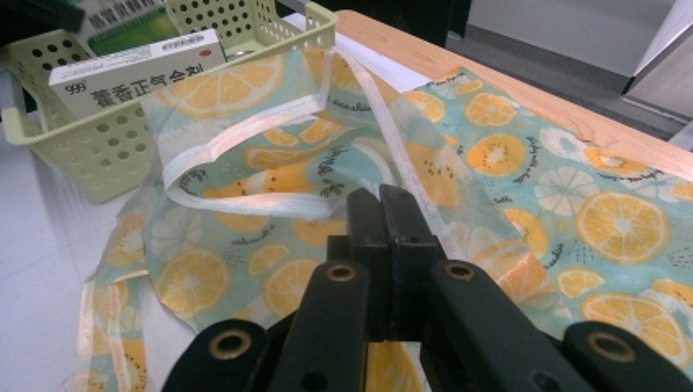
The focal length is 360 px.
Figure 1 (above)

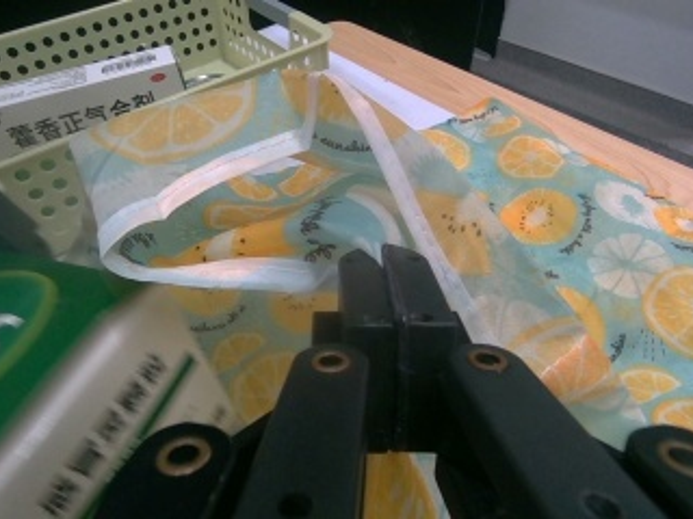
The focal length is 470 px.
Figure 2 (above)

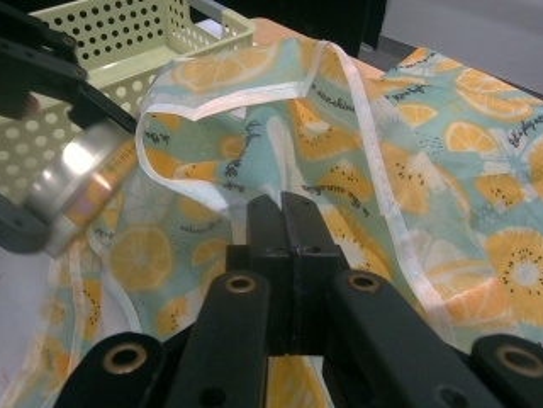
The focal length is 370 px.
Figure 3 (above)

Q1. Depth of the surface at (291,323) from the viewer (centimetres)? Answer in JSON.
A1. {"value_cm": 8.2}

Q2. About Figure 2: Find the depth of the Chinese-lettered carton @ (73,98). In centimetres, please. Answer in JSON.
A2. {"value_cm": 30.1}

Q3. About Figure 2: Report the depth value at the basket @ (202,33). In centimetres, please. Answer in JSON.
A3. {"value_cm": 48.8}

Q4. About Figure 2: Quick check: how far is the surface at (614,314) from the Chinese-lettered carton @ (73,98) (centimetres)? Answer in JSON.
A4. {"value_cm": 35.9}

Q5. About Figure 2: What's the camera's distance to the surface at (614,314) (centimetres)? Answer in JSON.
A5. {"value_cm": 26.8}

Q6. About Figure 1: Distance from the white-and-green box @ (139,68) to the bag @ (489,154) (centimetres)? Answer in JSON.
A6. {"value_cm": 30.6}

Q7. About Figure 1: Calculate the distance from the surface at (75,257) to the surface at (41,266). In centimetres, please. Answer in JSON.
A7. {"value_cm": 2.5}

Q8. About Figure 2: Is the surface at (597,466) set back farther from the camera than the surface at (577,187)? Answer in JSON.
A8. {"value": false}

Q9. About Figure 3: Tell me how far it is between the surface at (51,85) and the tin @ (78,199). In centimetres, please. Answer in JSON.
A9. {"value_cm": 6.9}

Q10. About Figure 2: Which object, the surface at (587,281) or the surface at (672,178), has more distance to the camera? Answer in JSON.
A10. {"value": "surface at (672,178)"}

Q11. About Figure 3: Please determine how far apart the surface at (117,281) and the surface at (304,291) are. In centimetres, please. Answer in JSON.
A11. {"value_cm": 20.0}

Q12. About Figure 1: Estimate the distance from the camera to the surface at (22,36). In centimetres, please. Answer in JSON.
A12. {"value_cm": 38.3}

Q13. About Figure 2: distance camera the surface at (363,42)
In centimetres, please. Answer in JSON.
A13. {"value_cm": 57.1}

